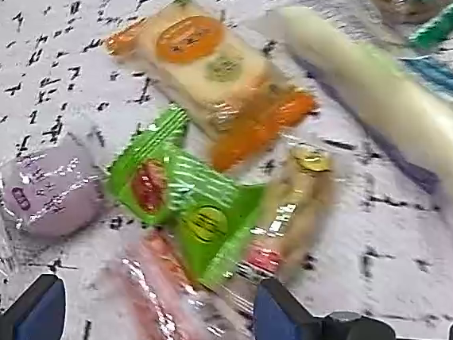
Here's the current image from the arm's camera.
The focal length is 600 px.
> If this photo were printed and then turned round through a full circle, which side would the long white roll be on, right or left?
right
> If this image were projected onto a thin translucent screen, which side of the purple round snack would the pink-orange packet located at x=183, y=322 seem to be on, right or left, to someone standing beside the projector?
right
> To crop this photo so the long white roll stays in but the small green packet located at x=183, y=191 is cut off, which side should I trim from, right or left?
left
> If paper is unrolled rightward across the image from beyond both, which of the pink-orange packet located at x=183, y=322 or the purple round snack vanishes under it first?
the purple round snack
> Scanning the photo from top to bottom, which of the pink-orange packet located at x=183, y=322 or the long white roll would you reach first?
the long white roll
